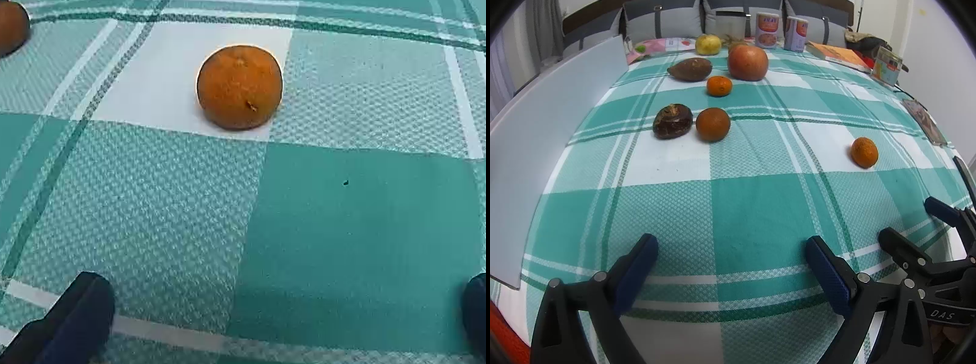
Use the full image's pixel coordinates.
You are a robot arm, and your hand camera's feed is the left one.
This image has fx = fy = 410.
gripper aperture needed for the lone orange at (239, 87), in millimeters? ~32 mm
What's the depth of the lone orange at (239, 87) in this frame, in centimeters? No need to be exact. ~14 cm
